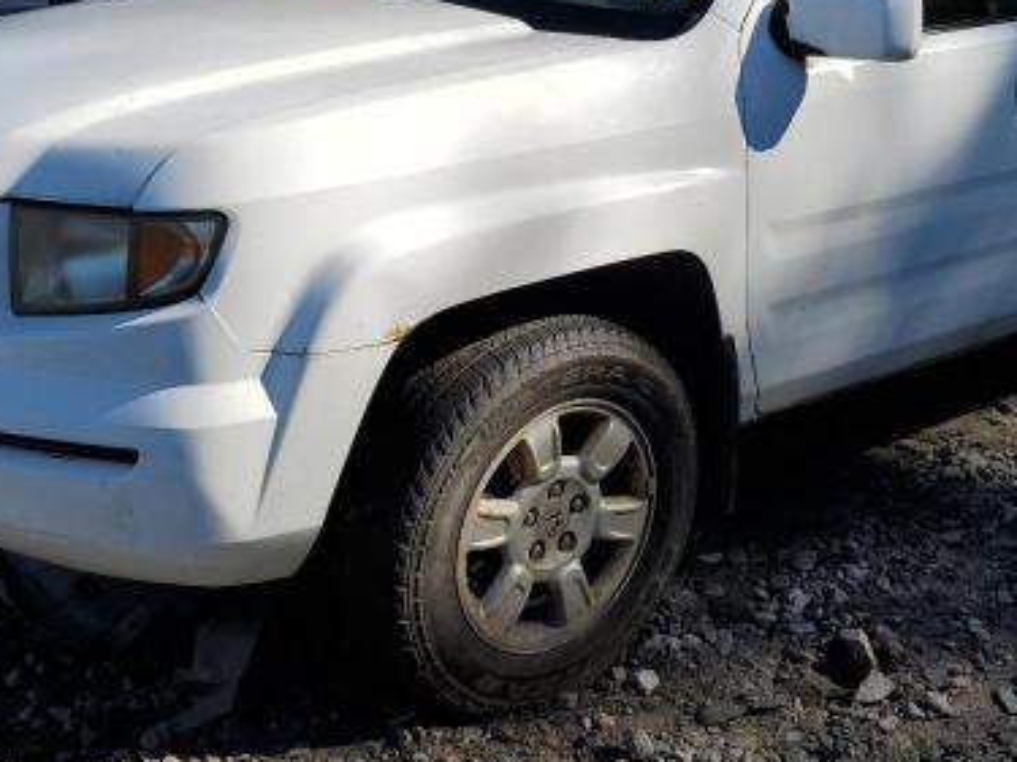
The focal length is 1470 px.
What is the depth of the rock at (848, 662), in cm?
305.3
